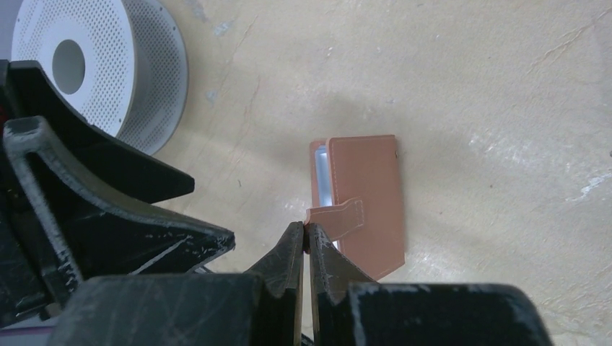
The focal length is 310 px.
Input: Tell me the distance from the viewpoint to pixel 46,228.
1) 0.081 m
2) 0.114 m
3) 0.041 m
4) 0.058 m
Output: 2) 0.114 m
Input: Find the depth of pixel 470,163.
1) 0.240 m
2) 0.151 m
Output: 1) 0.240 m
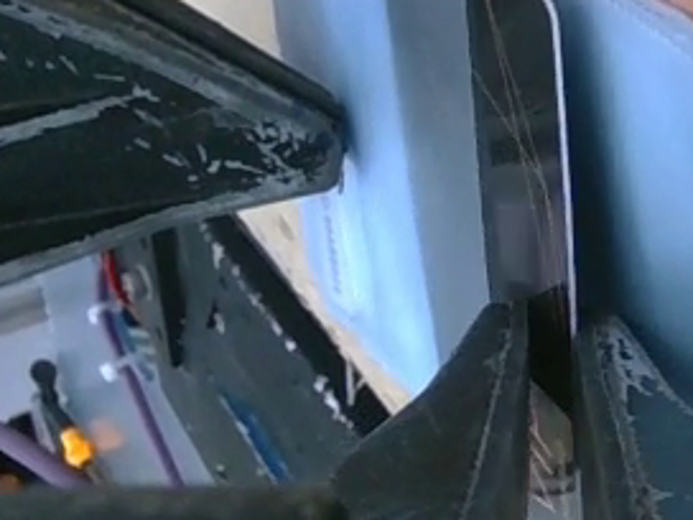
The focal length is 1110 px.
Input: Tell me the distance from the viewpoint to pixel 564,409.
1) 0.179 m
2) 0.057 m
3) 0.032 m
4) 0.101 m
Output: 4) 0.101 m
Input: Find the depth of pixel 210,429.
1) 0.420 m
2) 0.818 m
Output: 1) 0.420 m
